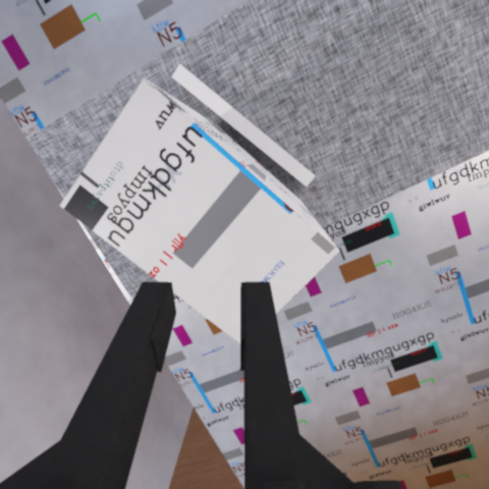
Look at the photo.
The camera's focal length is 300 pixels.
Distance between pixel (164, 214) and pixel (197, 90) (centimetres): 17.8 centimeters
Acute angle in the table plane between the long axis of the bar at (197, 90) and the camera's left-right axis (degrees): 37°
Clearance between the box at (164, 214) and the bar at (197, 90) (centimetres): 0.8 centimeters
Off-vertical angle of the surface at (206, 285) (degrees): 90°
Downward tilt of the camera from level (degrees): 73°
